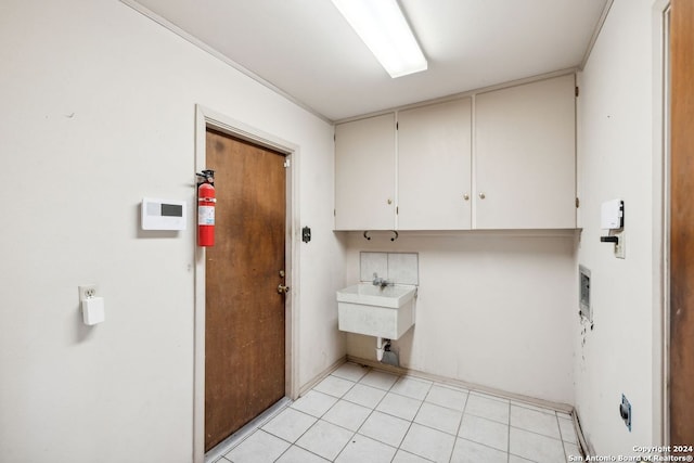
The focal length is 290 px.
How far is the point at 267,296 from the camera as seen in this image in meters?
2.20

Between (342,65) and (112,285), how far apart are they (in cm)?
176

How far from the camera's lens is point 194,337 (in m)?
1.59

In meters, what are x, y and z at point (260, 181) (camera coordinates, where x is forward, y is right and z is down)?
(2.11, -0.63, -0.36)

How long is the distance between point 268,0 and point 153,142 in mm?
865

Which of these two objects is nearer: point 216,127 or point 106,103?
point 106,103

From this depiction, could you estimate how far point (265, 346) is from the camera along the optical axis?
2.18 m

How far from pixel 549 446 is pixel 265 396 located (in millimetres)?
1925

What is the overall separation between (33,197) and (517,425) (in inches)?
115

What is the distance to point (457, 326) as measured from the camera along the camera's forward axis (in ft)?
8.33

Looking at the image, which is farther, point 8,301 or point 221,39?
point 221,39

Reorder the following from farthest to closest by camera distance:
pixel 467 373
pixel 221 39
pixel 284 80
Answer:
pixel 467 373 > pixel 284 80 > pixel 221 39

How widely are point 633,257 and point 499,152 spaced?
4.21 ft

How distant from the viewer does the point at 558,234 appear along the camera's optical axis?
2.17 m

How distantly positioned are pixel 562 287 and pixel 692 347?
1.63m

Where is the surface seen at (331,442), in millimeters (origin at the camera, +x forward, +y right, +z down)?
(1863, -101, 1363)

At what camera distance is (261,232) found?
83.9 inches

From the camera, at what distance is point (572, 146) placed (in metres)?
1.93

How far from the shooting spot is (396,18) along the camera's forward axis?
55.7 inches

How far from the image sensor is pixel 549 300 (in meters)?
2.21

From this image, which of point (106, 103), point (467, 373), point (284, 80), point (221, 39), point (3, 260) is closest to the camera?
point (3, 260)

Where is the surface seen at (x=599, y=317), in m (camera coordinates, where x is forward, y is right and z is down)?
(1.50, 1.31, 0.45)

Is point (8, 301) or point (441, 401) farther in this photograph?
point (441, 401)
